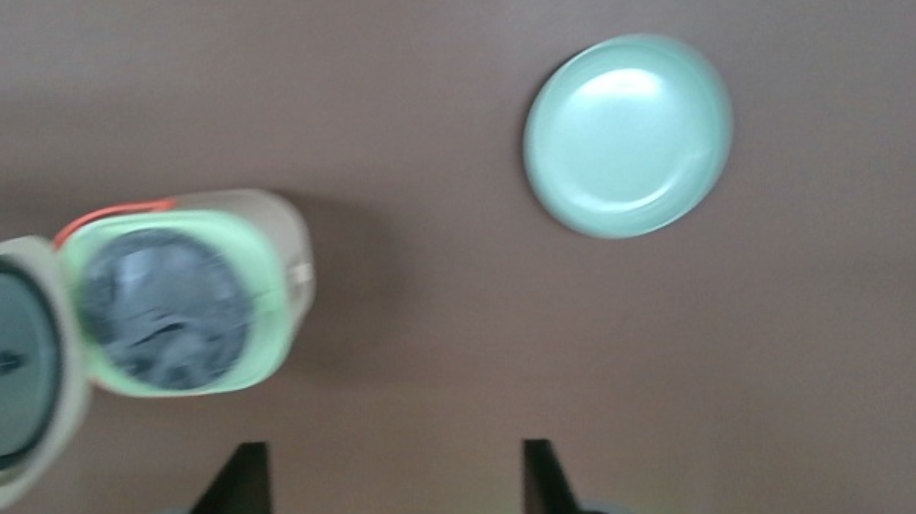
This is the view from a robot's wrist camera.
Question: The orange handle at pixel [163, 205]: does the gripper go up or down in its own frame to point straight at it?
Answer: Up.

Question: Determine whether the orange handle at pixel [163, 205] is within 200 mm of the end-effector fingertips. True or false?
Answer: False.

